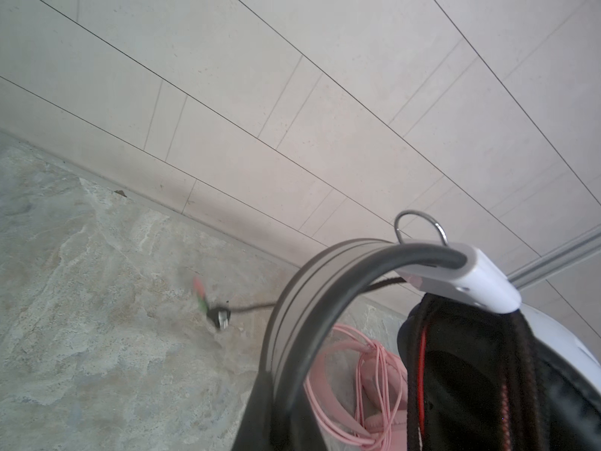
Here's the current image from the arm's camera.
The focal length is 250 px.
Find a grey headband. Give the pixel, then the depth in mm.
(x=315, y=281), 98 mm

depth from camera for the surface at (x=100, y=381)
249 mm

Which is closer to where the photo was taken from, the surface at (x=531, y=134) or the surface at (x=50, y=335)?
The surface at (x=50, y=335)

